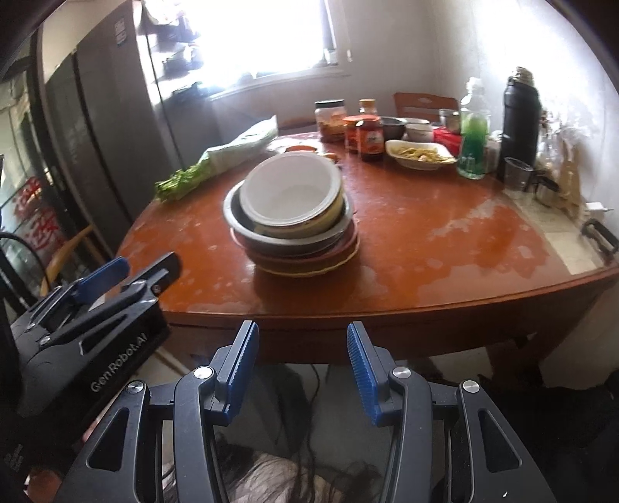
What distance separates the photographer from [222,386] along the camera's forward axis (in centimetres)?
7.1

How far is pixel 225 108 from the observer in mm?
1288

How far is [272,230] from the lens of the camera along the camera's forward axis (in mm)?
231

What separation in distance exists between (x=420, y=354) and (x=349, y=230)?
0.181 meters

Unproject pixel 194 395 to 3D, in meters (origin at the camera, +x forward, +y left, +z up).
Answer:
(0.063, 0.036, -0.042)

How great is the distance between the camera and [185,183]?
1.648ft

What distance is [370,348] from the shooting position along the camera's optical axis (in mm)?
94

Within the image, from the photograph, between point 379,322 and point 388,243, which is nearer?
point 379,322

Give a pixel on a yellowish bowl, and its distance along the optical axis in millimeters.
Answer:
(325, 217), 231 millimeters

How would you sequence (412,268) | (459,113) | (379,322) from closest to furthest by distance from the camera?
(379,322) → (412,268) → (459,113)

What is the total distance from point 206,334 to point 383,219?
29.7 centimetres

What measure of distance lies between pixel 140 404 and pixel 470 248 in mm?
360

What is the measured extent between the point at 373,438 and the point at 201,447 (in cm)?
34.7

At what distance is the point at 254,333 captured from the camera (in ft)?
0.362

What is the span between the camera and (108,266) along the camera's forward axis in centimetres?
13.9

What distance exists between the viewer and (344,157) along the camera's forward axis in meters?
0.564

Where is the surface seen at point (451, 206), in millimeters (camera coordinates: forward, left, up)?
(348, -252, 101)

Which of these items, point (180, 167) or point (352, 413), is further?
point (180, 167)
